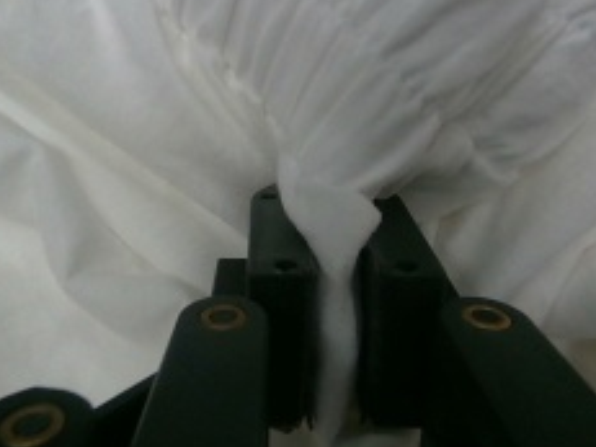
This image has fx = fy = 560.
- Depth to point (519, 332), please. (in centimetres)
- Point (519, 332) sits about 6.9 centimetres away.
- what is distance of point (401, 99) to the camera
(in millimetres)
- It's roughly 89 millimetres from the lens.
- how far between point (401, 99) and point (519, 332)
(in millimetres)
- ~39 millimetres
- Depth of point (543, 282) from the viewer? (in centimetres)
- 10.5 centimetres from the camera.
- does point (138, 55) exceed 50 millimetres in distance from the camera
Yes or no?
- Yes.
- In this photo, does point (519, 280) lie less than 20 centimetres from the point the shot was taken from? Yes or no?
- Yes.
